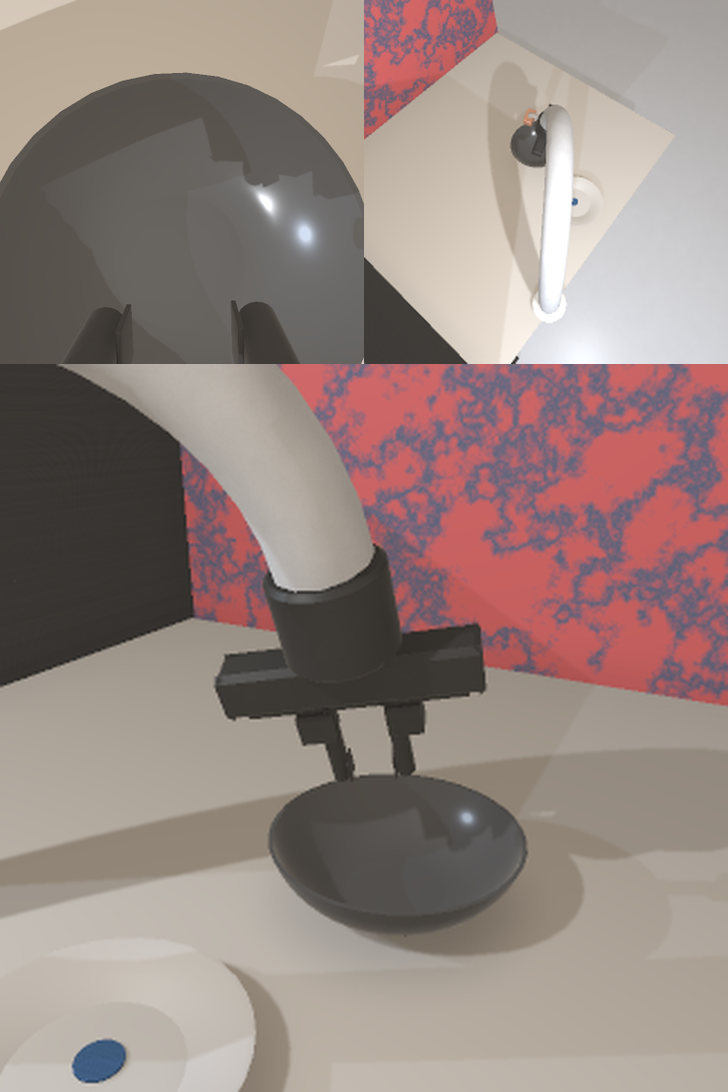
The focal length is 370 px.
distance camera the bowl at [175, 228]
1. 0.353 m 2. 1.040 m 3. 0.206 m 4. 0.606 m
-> 3
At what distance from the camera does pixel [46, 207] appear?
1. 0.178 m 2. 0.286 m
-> 1
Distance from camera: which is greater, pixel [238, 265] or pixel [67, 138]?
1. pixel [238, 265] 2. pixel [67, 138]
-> 1
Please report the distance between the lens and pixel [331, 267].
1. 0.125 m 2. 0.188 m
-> 2
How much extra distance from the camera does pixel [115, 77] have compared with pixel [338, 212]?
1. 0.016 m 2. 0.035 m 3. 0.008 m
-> 2
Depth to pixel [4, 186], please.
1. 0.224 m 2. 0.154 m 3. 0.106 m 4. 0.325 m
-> 2
